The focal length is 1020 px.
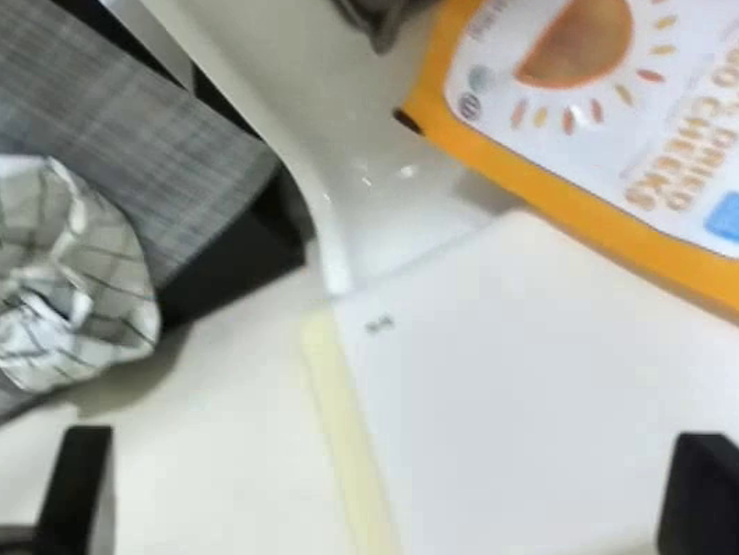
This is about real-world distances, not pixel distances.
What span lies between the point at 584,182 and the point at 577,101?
0.035 metres

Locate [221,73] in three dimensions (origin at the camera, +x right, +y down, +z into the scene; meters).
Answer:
(-0.081, -0.110, 0.560)

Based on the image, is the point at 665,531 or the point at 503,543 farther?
the point at 503,543

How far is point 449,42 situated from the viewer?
473 millimetres

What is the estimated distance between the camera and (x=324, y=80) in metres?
0.576

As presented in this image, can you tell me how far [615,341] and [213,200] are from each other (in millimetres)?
433

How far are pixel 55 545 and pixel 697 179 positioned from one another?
349 millimetres

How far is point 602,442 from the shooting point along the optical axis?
0.407m

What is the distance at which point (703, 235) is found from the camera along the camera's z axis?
0.408 m

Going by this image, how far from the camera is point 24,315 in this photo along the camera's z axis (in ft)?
2.595

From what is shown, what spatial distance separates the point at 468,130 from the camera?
18.39 inches

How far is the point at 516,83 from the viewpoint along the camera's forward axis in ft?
1.499

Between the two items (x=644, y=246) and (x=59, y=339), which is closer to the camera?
(x=644, y=246)

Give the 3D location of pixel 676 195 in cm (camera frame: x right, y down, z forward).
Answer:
(11.4, -3.0, 41.9)

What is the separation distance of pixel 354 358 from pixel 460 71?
0.438 feet

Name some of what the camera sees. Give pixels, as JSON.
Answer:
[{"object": "crumpled checked cloth", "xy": [21, 263]}]

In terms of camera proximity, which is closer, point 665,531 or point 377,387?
point 665,531

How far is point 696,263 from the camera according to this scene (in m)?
0.407
